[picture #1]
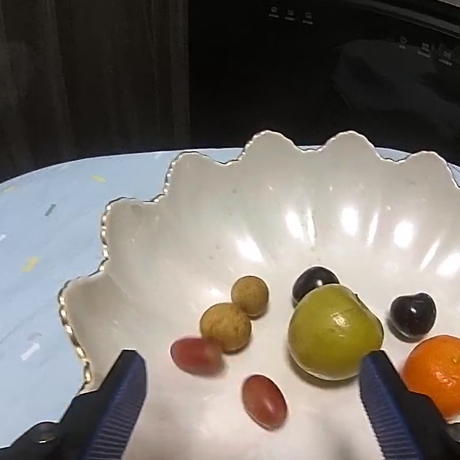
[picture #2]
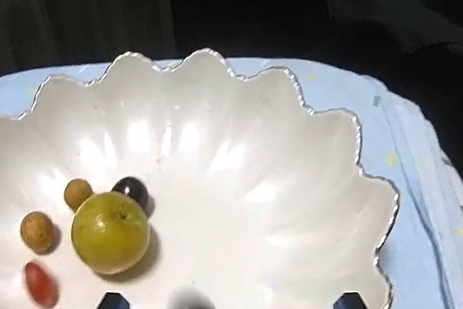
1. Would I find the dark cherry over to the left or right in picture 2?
Left
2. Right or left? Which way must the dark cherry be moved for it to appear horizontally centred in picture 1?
Left
